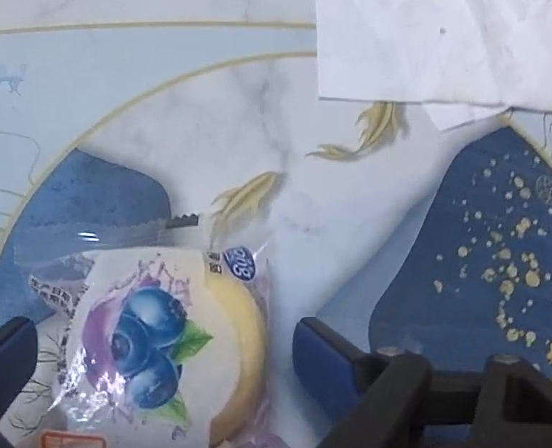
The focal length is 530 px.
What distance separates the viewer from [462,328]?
17.8 cm

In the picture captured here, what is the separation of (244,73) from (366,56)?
59 mm

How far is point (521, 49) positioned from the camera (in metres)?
0.241

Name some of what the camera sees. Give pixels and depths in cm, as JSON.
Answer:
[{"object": "blueberry bun", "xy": [164, 349], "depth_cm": 11.7}]

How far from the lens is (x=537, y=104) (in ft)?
0.737

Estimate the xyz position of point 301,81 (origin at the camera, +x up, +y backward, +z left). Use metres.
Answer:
(0.064, -0.235, -0.013)

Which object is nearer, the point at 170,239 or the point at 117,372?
the point at 117,372

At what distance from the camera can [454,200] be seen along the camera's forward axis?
0.666 ft

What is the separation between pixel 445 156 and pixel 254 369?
0.133m

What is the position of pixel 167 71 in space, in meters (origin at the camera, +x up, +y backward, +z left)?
(0.073, -0.242, 0.050)

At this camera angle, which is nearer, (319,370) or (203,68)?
(319,370)

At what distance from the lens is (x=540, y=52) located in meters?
0.240

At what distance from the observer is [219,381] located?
117mm

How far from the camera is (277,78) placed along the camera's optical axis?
0.776 ft

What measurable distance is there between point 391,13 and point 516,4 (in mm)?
77

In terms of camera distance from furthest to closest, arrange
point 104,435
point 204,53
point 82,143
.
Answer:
point 204,53 → point 82,143 → point 104,435

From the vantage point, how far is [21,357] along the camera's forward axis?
116mm

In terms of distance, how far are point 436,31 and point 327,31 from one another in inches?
2.19
